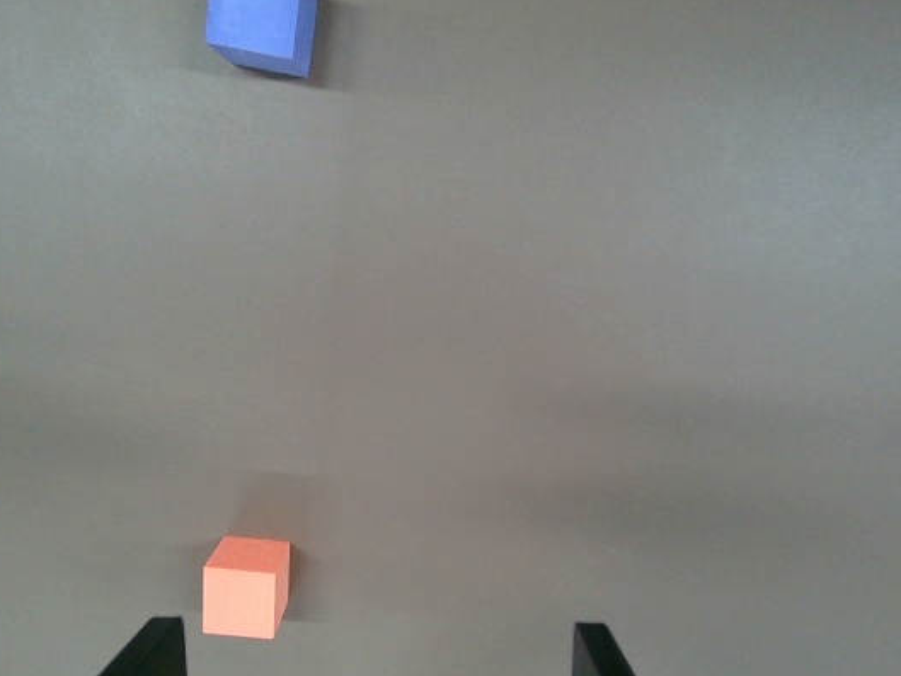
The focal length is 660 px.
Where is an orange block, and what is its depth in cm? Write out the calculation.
Location: (247, 569)
Edges: (242, 635), (248, 538)
Size in pixels = √((248 − 242)² + (635 − 538)²) = 97 px
True size ≈ 8.2 cm
Distance from the camera = focal length × true size ÷ size in pixels = 660 × 8.2 ÷ 97 = 55.8 cm
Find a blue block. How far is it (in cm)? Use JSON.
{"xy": [259, 24], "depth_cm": 43.5}
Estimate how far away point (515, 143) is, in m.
0.513
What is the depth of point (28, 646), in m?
0.624
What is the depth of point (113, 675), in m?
0.123
